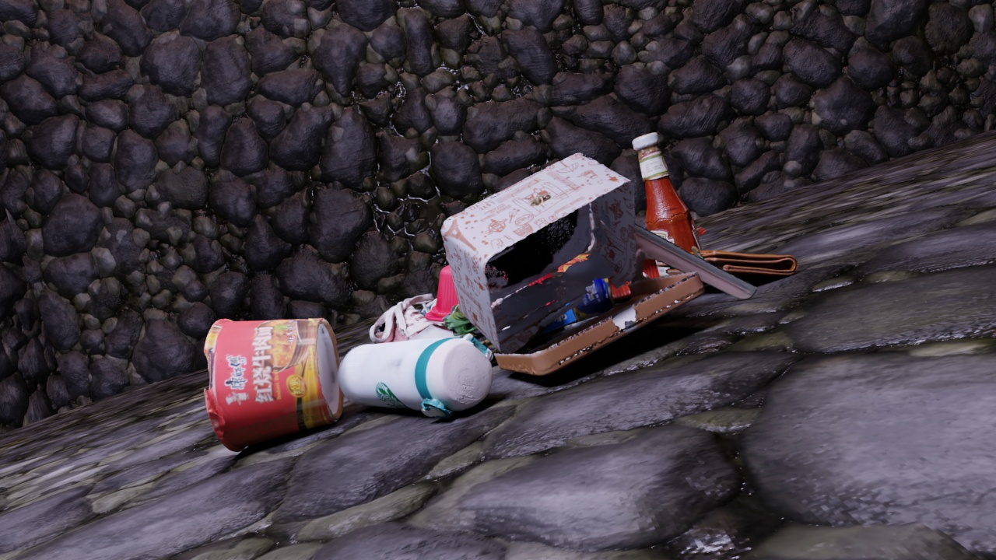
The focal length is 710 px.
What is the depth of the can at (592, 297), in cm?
88.8
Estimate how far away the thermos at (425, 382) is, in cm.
67.1
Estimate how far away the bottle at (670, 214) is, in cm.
92.9
